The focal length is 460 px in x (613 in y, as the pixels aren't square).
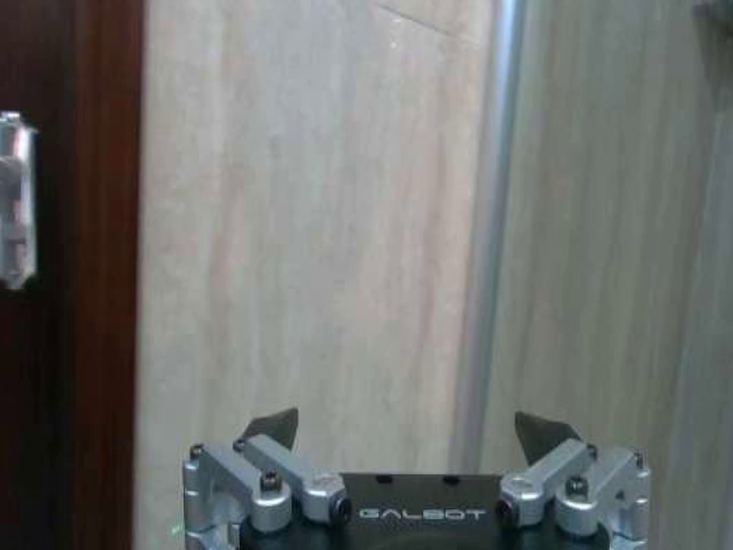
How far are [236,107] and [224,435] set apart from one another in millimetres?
308

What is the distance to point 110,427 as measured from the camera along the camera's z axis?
1.680 feet

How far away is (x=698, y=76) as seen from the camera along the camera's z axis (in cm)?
113.1

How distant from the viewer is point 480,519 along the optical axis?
0.123 meters

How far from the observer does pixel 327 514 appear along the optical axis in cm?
12.5

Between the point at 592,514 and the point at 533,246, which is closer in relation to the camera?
the point at 592,514

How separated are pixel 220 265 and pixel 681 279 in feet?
4.033

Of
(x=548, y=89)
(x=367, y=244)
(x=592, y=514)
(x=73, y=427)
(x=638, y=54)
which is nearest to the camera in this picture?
(x=592, y=514)

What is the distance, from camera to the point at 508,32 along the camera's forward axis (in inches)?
28.63

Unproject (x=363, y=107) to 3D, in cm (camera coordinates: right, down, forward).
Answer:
(-0.3, -17.5, 64.1)

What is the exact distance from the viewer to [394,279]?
70.3 cm

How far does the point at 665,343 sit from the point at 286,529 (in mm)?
1358

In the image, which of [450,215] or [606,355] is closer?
[450,215]

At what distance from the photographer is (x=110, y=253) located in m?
0.491

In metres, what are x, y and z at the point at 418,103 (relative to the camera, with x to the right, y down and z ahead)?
(0.079, -0.193, 0.686)

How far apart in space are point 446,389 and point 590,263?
0.366 m

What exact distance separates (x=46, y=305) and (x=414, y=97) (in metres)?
0.514

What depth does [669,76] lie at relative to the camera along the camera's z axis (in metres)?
1.061

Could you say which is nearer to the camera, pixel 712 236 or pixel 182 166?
pixel 182 166

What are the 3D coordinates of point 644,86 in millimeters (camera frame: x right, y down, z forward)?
(604, -307, 969)

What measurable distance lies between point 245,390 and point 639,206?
946 mm

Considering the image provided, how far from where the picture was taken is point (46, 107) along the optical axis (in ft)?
1.765

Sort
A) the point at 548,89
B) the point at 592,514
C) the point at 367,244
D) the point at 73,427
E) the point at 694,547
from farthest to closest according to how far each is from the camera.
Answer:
the point at 694,547, the point at 548,89, the point at 367,244, the point at 73,427, the point at 592,514
